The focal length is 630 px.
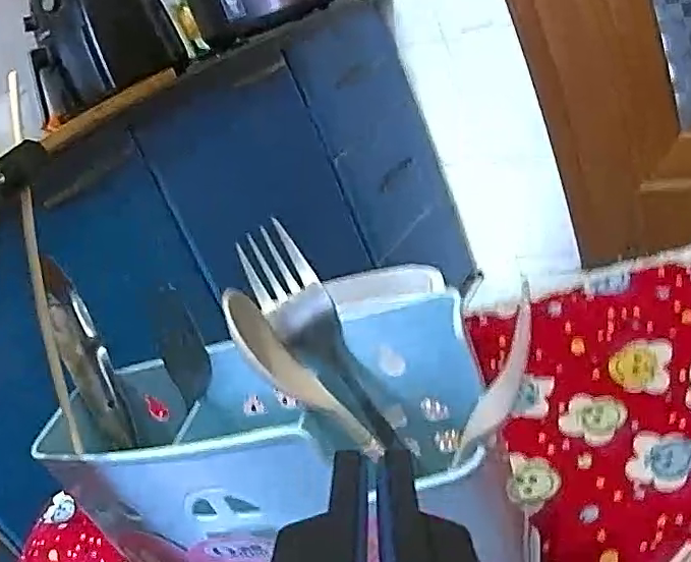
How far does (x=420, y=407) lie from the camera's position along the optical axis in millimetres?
254

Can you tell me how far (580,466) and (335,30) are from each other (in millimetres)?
1095

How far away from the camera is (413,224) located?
1405 mm

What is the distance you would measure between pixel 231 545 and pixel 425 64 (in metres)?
1.346

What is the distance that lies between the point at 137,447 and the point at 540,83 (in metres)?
1.210

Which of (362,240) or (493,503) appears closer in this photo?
(493,503)

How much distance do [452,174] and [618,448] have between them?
1.285 metres

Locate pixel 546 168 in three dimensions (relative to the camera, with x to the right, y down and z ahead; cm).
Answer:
(47.0, -26.7, 139.7)

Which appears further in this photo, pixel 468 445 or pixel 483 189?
pixel 483 189

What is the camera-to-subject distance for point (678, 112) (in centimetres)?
114.3

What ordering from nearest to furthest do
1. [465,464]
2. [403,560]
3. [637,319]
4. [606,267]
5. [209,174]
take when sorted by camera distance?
1. [403,560]
2. [465,464]
3. [637,319]
4. [209,174]
5. [606,267]

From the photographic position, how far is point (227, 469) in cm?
20.6

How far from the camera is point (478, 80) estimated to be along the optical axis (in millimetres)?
1355

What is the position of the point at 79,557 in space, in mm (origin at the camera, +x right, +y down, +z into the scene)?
(-193, 196, 388)

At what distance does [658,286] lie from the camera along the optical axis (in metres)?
0.375

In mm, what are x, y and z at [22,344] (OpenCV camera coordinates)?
(-384, 72, 670)

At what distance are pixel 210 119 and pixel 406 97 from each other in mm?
621

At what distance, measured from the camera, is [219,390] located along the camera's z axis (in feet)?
0.891

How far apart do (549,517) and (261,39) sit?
942 mm

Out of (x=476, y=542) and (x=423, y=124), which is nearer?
(x=476, y=542)

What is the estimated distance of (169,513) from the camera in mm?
229

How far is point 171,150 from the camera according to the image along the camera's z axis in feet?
2.852

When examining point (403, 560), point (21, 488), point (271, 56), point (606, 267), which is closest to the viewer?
point (403, 560)
